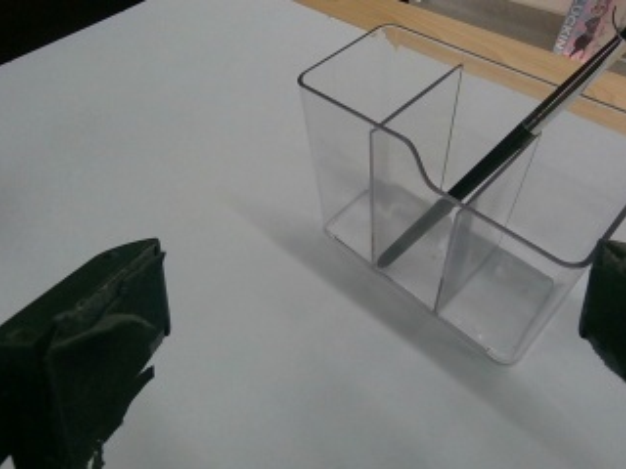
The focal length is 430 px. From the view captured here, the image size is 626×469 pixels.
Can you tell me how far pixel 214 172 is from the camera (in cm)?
29.9

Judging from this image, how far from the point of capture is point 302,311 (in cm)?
22.5

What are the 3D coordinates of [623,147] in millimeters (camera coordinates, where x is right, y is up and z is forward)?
(113, 32, 149)

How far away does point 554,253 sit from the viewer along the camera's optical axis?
208mm

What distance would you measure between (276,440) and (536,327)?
120 mm

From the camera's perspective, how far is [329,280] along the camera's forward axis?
0.235m

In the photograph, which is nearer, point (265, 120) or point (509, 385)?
point (509, 385)

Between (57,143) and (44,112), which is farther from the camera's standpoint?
(44,112)

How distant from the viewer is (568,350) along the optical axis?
19.5 centimetres

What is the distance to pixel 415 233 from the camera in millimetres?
177

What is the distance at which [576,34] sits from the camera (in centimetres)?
133.6

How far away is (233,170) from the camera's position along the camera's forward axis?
297mm

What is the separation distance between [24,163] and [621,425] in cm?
40.5

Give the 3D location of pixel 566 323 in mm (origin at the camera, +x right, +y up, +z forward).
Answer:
(125, -44, 203)

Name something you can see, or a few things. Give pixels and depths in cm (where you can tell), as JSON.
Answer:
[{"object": "thin dark brush", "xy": [505, 145], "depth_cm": 16.5}, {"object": "clear plastic two-compartment holder", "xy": [466, 196]}]

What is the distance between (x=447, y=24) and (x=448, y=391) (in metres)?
0.378

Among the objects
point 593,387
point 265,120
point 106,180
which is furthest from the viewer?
point 265,120

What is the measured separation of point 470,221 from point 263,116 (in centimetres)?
22.6
